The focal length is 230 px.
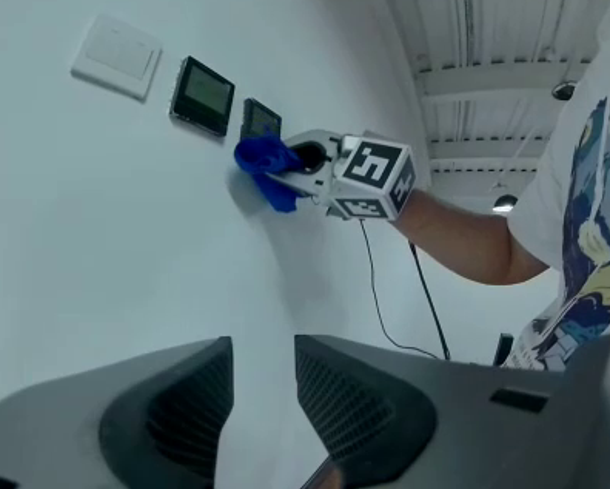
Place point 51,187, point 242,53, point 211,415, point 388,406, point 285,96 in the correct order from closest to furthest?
point 388,406
point 211,415
point 51,187
point 242,53
point 285,96

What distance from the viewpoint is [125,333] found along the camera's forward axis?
0.196 m

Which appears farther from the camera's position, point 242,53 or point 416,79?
point 416,79

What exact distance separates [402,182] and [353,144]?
7.5 centimetres

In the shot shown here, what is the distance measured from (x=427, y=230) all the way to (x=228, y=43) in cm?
41.3

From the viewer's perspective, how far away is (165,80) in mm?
206

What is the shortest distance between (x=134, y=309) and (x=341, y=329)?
0.578 m

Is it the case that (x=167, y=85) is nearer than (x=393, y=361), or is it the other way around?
(x=393, y=361)

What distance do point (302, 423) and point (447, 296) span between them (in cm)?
209.6

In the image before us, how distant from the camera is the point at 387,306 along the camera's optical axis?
3.727 feet

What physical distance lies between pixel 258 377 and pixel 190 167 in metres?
0.363

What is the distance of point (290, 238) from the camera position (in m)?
0.440

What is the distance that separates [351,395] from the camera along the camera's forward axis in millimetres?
79

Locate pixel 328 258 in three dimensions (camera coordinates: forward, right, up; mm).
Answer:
(579, 59, -34)

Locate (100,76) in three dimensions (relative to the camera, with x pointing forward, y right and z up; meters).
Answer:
(0.140, -0.197, 0.169)

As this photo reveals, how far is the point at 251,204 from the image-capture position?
13.73 inches

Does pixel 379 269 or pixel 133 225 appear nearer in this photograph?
pixel 133 225

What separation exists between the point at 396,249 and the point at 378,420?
1.253 meters

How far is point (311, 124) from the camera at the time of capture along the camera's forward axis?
49.4 centimetres

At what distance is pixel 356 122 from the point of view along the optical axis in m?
0.733

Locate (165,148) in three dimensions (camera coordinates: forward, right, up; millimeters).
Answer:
(222, -158, 110)

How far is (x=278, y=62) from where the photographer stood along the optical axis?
0.382 metres

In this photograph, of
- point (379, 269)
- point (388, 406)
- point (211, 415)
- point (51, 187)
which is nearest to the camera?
point (388, 406)
